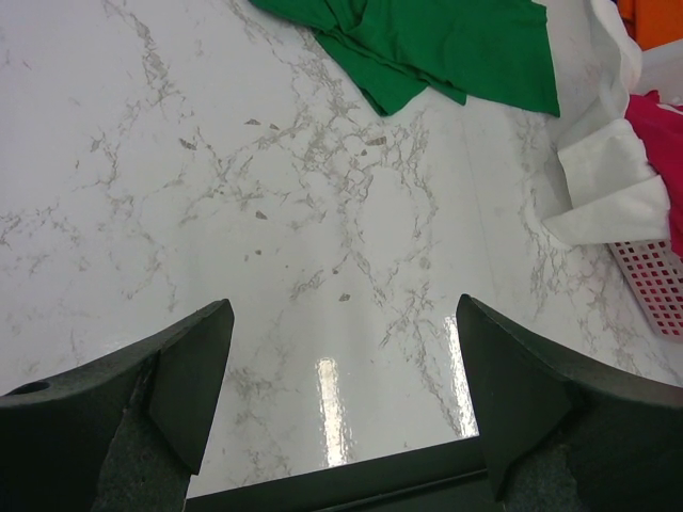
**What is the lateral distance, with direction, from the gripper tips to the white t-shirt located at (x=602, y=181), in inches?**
From here, 10.7 in to the right.

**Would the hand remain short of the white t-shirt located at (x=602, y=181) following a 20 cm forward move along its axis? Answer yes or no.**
Yes.

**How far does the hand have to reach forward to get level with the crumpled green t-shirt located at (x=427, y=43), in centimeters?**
It's 41.2 cm.

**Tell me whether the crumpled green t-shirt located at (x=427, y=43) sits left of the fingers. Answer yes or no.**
No.

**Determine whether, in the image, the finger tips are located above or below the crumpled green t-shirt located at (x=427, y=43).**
In the image, the finger tips are below the crumpled green t-shirt located at (x=427, y=43).

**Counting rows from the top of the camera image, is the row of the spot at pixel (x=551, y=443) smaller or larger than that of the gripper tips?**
The row number is larger for the spot at pixel (x=551, y=443).

